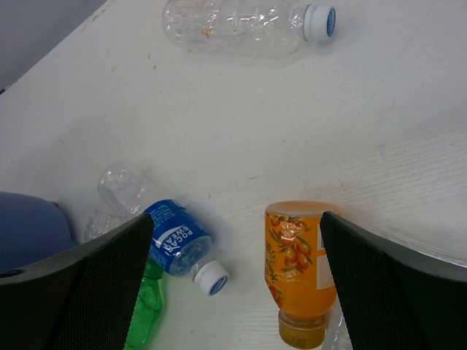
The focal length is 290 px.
If the green bottle at 149,305 tows the orange bottle at 297,271 behind it, which way is the pair heading in the image, left or right?
Options: left | right
Answer: left
With x increasing toward the image's left edge, which of the blue-labelled bottle at 182,242 or the orange bottle at 297,271 has the larger x?
Options: the blue-labelled bottle | the orange bottle
Answer: the blue-labelled bottle
Taking the top-left corner as the origin, which would have the maximum y pixel coordinate, the blue-labelled bottle at 182,242 or the green bottle at 149,305?
Options: the green bottle | the blue-labelled bottle
Answer: the green bottle
